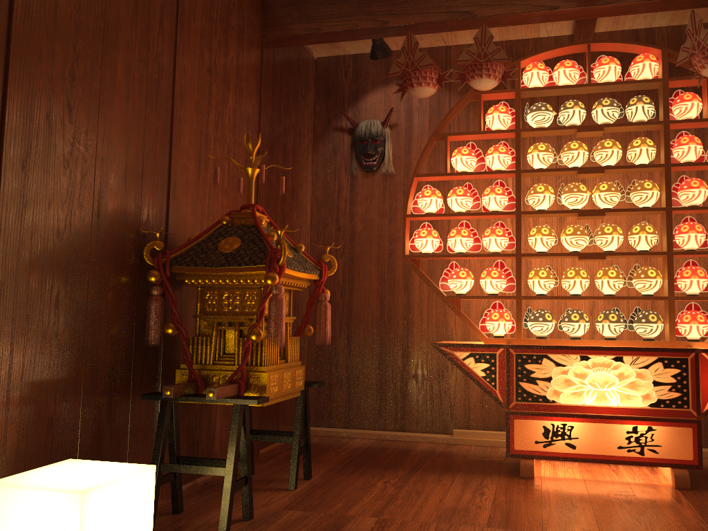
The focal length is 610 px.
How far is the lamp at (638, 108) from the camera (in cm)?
314.1
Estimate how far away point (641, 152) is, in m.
3.05
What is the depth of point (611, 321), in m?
3.01
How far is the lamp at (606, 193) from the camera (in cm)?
315.1
